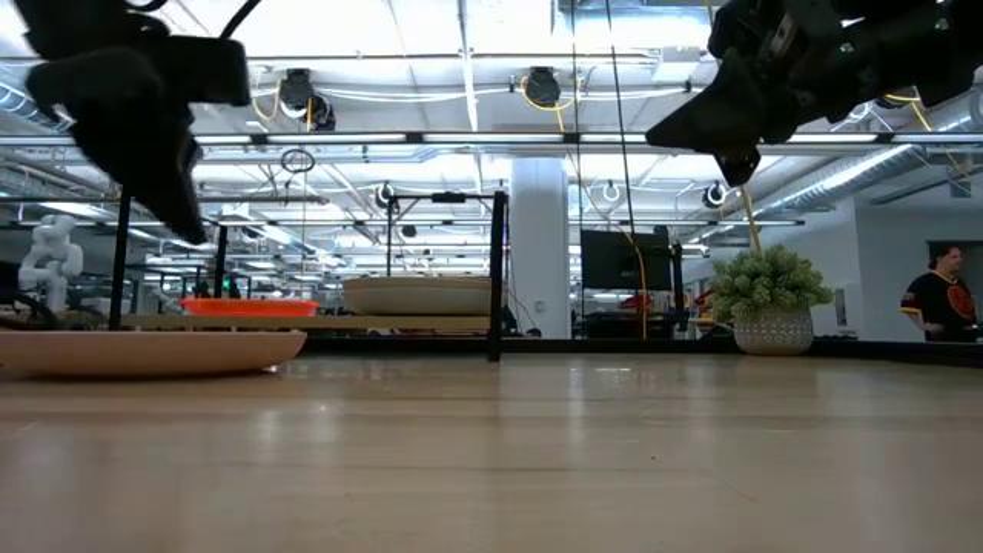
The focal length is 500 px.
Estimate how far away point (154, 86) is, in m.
0.32
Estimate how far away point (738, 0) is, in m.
0.37
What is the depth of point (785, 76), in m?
0.34
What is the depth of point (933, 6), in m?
0.34
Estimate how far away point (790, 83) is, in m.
0.34
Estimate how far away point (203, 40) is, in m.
0.33
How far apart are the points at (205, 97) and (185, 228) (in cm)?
10.4
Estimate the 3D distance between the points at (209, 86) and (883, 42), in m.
0.46
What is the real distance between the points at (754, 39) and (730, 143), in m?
0.08
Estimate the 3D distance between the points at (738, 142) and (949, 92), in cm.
14.2
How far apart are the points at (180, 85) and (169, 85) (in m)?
0.08
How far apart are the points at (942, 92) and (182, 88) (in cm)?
53.4
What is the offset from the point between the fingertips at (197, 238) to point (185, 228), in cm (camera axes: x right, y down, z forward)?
0.0, -0.6, -1.5
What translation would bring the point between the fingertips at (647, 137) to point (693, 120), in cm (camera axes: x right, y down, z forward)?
2.8, -0.7, -1.7
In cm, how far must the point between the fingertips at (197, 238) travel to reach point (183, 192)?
3.5
